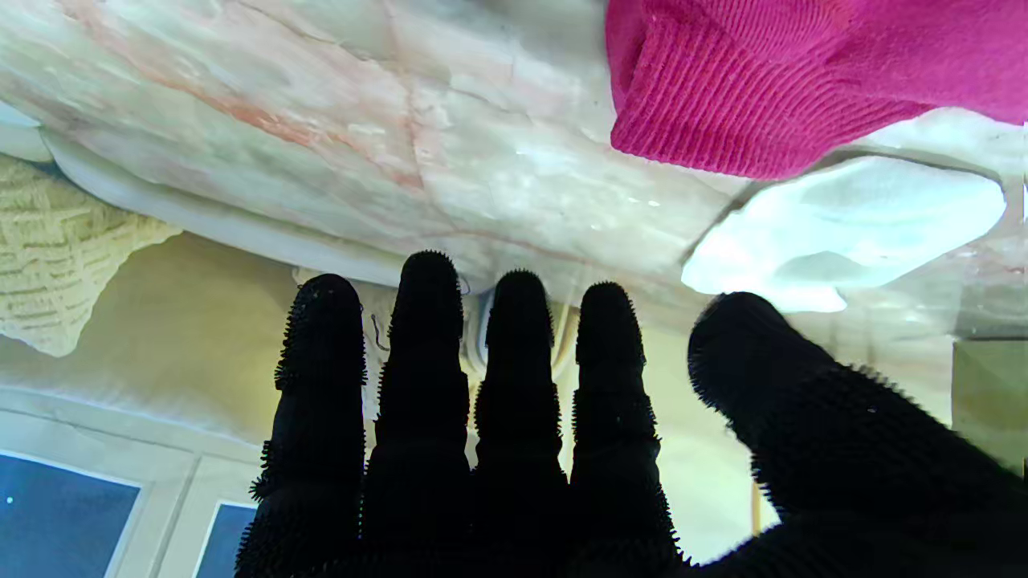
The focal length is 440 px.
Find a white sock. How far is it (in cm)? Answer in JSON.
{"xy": [844, 224], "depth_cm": 18.3}
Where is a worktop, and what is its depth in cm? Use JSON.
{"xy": [321, 120], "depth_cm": 23.2}
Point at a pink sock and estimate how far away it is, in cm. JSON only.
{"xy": [764, 88], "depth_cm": 10.4}
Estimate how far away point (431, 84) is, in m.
0.175
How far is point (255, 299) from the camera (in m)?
0.494
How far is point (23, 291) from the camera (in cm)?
44.5
